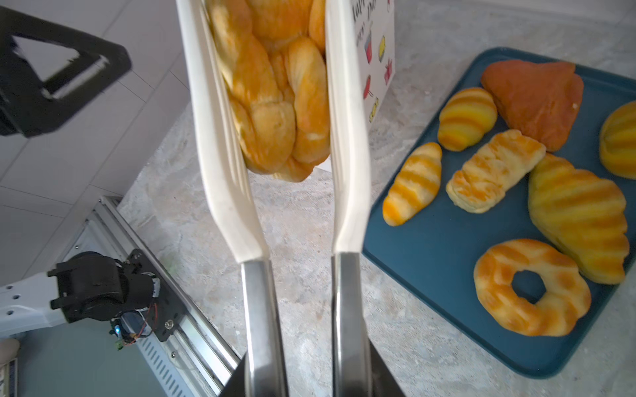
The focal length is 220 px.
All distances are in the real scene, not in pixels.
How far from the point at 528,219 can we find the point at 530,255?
5.8cm

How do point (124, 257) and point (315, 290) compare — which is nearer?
point (315, 290)

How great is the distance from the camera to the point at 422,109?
383 millimetres

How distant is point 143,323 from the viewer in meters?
0.432

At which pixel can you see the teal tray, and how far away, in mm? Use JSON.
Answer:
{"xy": [447, 268], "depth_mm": 314}

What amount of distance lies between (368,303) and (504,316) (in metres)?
0.160

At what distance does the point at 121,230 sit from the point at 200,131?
0.639 meters

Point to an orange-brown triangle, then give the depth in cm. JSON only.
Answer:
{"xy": [533, 99], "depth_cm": 29.2}

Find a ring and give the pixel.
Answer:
(530, 288)

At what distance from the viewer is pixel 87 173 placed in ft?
1.813

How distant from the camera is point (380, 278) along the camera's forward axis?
340 millimetres

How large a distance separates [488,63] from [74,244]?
97.8 cm

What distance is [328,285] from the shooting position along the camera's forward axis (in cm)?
36.1

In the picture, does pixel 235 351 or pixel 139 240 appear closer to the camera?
pixel 235 351

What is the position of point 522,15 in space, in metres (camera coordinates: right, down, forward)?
(0.357, -0.308, 0.371)

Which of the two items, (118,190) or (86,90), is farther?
(118,190)

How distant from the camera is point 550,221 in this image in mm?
264

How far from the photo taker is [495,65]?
33.3 cm

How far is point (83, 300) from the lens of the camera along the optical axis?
331 mm

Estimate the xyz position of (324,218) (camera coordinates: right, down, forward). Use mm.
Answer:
(30, 8, 390)
